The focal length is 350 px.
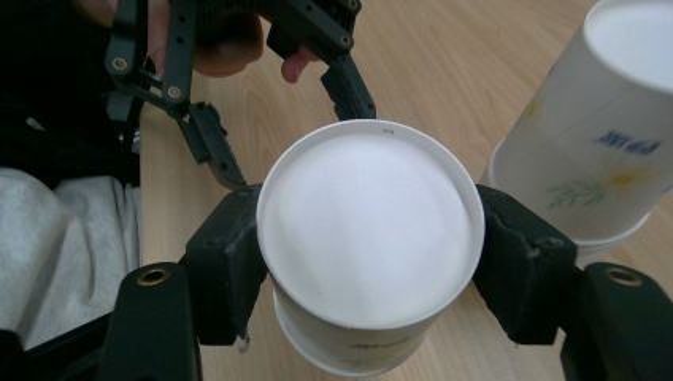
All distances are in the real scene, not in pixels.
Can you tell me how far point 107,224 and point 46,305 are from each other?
3.28 inches

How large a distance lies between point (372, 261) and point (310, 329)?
22 millimetres

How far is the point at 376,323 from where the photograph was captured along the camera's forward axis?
7.1 cm

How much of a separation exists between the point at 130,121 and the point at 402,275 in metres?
0.413

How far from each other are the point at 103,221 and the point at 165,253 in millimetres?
69

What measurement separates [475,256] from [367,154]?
36mm

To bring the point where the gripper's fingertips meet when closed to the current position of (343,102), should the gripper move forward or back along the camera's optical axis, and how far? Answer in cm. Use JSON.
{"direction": "forward", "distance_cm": 6.6}

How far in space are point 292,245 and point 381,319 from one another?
25mm

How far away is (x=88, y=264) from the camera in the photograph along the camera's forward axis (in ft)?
0.872

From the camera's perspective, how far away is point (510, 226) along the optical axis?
0.249ft

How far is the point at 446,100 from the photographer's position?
342 mm

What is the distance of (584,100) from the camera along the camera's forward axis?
11.6cm

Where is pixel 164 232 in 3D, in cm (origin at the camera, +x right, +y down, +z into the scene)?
(-15.1, 3.7, 30.3)

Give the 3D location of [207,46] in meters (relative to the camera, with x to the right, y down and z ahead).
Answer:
(-0.075, -0.083, 0.200)

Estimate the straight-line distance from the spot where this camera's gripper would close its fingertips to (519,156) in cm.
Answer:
8.7

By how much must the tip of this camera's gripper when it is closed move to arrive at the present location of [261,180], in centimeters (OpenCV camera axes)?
(-7.8, -1.6, 20.8)

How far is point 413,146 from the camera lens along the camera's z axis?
3.63 inches

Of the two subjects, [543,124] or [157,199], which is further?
[157,199]

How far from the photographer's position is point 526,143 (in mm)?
148

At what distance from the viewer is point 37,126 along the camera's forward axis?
337 millimetres

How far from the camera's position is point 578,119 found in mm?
119

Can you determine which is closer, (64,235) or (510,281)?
(510,281)

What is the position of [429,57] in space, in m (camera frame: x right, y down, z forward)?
(0.102, -0.145, 0.376)

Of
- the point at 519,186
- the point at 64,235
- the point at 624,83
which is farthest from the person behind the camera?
the point at 64,235

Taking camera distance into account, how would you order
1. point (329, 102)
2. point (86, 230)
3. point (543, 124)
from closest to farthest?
point (543, 124) → point (86, 230) → point (329, 102)

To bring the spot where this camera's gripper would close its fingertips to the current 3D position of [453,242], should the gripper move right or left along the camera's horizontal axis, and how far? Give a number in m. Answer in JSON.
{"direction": "right", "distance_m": 0.018}

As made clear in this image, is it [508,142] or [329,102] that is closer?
[508,142]
